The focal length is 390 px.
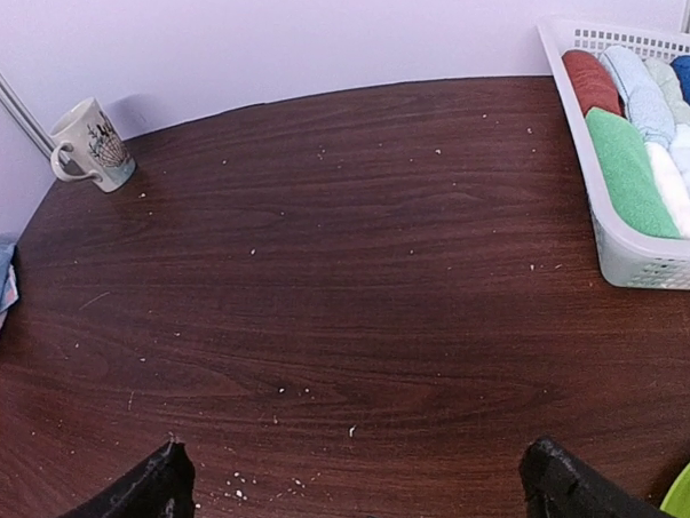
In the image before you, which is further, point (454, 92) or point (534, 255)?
point (454, 92)

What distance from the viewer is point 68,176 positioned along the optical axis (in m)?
0.453

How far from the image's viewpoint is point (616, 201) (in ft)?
0.753

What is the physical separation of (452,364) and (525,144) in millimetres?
259

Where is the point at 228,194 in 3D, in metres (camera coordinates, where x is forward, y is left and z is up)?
(0.452, 0.141, 0.077)

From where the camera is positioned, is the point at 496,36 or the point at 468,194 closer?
the point at 468,194

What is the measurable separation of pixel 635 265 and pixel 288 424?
0.279m

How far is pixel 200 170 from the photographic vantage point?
1.645 feet

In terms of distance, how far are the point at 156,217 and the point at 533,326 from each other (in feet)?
1.486

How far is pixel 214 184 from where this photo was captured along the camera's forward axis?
47.3 cm

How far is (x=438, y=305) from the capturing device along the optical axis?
303 millimetres

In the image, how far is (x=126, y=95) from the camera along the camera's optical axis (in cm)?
56.7

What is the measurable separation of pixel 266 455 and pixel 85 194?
56.9cm

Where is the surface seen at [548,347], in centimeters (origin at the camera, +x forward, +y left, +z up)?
(25.9, -15.3, -6.6)

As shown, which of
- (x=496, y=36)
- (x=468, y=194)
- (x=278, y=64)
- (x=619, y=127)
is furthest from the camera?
(x=278, y=64)

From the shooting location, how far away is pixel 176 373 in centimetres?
32.6

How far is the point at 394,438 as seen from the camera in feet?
0.827

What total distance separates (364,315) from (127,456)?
0.841 ft

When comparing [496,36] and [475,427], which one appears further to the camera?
[496,36]

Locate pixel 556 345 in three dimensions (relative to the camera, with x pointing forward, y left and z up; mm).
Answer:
(257, -159, -65)

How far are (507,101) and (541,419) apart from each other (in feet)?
1.236

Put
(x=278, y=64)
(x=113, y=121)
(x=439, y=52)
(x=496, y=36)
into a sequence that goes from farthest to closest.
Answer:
(x=113, y=121)
(x=278, y=64)
(x=439, y=52)
(x=496, y=36)

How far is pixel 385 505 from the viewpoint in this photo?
0.740ft
